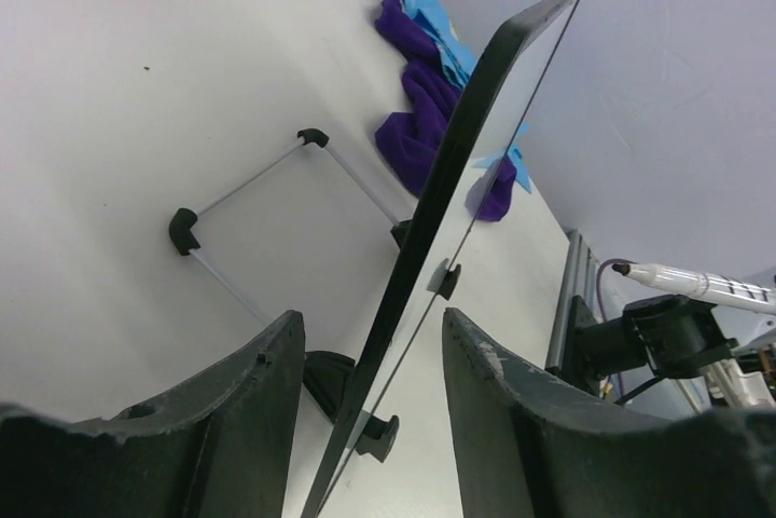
[request] Along the tool's pointing axis, how far past the tip is the marker at pixel [711, 288], in centimetres?
[reply] 1.0
[request] In which direction and by how much should the end effector translate sideways to align with the marker at pixel [711, 288], in centimetres?
[reply] right 11.4
